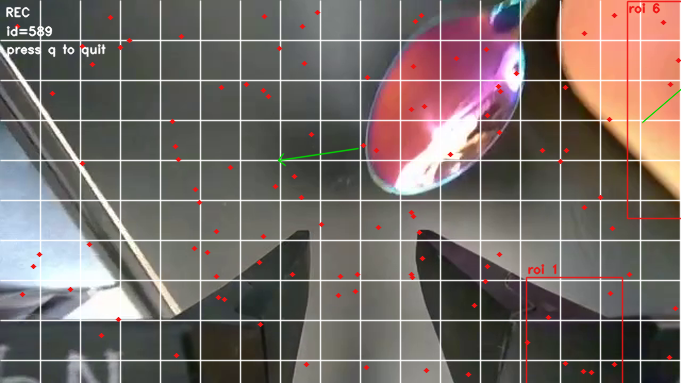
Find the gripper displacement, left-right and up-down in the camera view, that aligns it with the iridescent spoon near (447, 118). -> 1.9 centimeters right; 4.0 centimeters up.
